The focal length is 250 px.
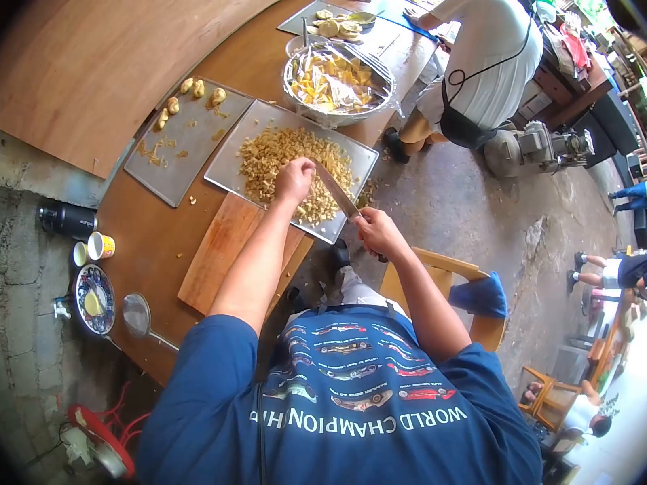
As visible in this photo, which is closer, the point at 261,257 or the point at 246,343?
the point at 246,343

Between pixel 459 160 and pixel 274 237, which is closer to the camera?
pixel 274 237

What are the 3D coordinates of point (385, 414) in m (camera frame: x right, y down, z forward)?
(0.063, 0.177, 0.206)

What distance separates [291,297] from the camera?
4.736 feet

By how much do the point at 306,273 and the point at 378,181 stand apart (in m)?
0.757

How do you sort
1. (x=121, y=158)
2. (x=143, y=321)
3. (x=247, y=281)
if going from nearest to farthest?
1. (x=247, y=281)
2. (x=143, y=321)
3. (x=121, y=158)

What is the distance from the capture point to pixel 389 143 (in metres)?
1.575

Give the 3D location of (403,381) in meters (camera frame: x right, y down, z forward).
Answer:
(0.096, 0.168, 0.257)

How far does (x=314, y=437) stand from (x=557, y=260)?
3.034 metres

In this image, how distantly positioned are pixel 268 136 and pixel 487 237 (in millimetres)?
1716

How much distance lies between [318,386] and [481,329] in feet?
3.143

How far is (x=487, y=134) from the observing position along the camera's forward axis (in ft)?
2.413

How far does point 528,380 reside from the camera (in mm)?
1600

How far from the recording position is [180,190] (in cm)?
69.8

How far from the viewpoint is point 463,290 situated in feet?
3.249

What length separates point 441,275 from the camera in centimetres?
108.9

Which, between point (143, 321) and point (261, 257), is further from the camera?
point (143, 321)

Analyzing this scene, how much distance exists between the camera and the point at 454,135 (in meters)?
0.771

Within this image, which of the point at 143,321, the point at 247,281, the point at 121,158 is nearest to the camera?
the point at 247,281

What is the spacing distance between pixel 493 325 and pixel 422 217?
89.2 centimetres

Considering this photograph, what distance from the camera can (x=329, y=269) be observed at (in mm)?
1543

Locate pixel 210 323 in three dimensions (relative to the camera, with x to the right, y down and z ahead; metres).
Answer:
(-0.160, 0.114, 0.313)

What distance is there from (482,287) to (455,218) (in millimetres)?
885
